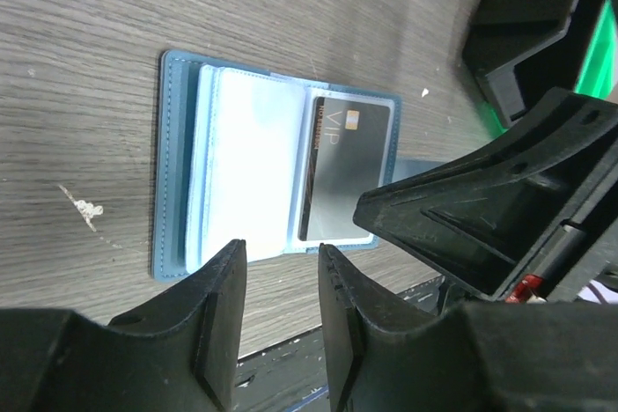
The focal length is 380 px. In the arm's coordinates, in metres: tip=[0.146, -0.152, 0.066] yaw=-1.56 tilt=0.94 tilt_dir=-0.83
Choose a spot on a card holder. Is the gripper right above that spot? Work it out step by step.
Card holder: pixel (208, 201)
Where the gripper would land: (211, 220)
Error right in the image ≈ -0.001 m
Error up in the image ≈ 0.009 m
Image right, in the arm's axes = (cos(yaw), sin(yaw)) = (cos(-1.56), sin(-1.56)) = (0.011, -1.000)
Image up, in the arm's axes = (-sin(yaw), cos(yaw)) = (1.000, 0.011)
Move = error right · image right + error up · image up = -0.001 · (0.011, -1.000) + 0.009 · (1.000, 0.011) = (0.009, 0.001) m
Target = tip + move = (0.146, -0.152) + (0.009, 0.001) = (0.155, -0.151) m
Distance to move = √(0.009² + 0.001²) = 0.009 m
Lined up (within 0.02 m)? 0.009 < 0.02, so yes
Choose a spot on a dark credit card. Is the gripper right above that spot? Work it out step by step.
Dark credit card: pixel (350, 121)
Where the gripper would land: (211, 220)
Error right in the image ≈ 0.100 m
Error up in the image ≈ 0.039 m
Image right, in the arm's axes = (cos(yaw), sin(yaw)) = (cos(-1.56), sin(-1.56)) = (0.011, -1.000)
Image up, in the arm's axes = (-sin(yaw), cos(yaw)) = (1.000, 0.011)
Move = error right · image right + error up · image up = 0.100 · (0.011, -1.000) + 0.039 · (1.000, 0.011) = (0.040, -0.100) m
Target = tip + move = (0.146, -0.152) + (0.040, -0.100) = (0.186, -0.252) m
Distance to move = √(0.040² + (-0.100)²) = 0.108 m
Lined up (within 0.02 m)? 0.108 ≥ 0.02, so no
